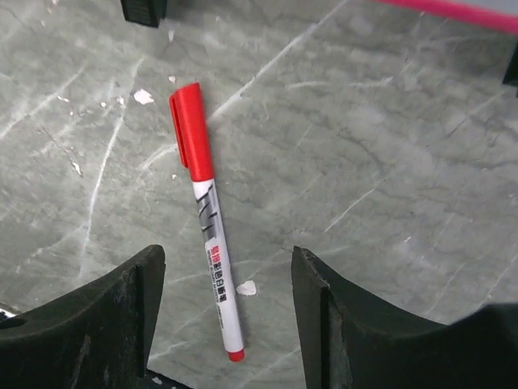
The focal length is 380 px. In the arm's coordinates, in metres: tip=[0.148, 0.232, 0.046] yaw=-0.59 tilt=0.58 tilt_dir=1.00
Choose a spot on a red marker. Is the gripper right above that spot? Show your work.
Red marker: at (186, 102)
Where the gripper would land: (233, 222)
Error right in the image ≈ -0.018 m
Error up in the image ≈ 0.058 m
Image right, in the arm's axes = (cos(yaw), sin(yaw)) = (cos(-0.59), sin(-0.59)) = (0.831, -0.556)
Image up, in the arm's axes = (-sin(yaw), cos(yaw)) = (0.556, 0.831)
Move = error right · image right + error up · image up = -0.018 · (0.831, -0.556) + 0.058 · (0.556, 0.831) = (0.017, 0.058) m
Target = tip + move = (0.148, 0.232) + (0.017, 0.058) = (0.165, 0.290) m
Distance to move = √(0.017² + 0.058²) = 0.060 m
Lined up (within 0.02 m)? 0.060 ≥ 0.02, so no
